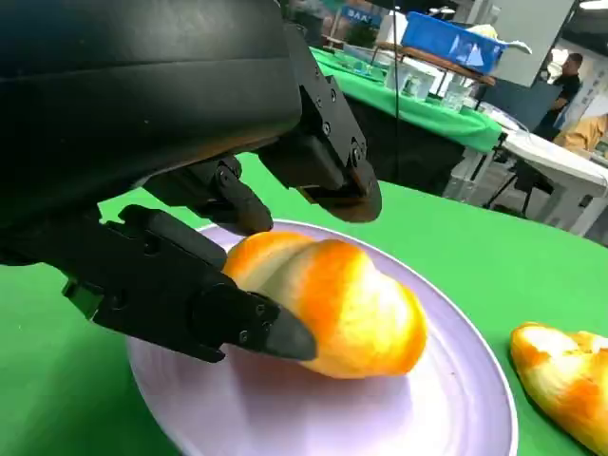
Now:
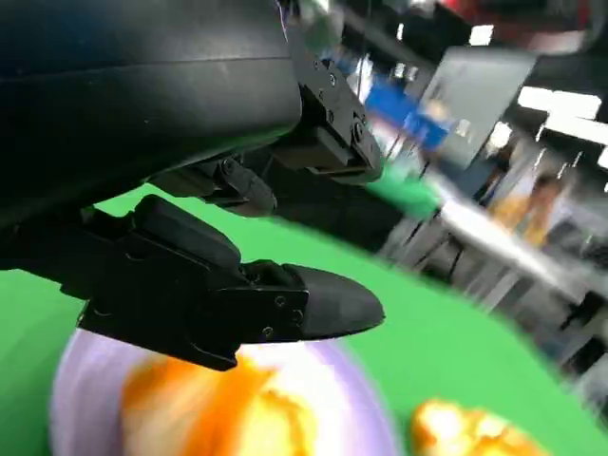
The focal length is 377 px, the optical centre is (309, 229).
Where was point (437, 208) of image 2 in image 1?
[502, 135]
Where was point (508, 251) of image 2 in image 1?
[592, 174]
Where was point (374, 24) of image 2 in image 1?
out of view
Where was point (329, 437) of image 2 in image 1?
[422, 361]
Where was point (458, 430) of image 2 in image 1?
[569, 345]
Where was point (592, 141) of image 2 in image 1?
out of view
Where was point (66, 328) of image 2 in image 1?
hidden
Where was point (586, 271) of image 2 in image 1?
out of view
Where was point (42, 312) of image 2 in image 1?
hidden
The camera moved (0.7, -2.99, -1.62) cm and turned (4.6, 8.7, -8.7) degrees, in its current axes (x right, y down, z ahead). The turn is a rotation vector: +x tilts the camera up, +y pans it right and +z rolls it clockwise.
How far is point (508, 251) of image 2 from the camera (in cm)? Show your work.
In image 1: (592, 174)
Lens distortion: small
Corrected for the turn = (592, 174) rotated by (-4.6, -8.7, 8.7) degrees = (513, 243)
Parallax in y = 243 - 251 = -8 px, too small to triangulate
Depth ≈ 108.9 cm
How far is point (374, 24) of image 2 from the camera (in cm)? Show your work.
In image 1: out of view, so can't triangulate
Depth ≈ 518.6 cm
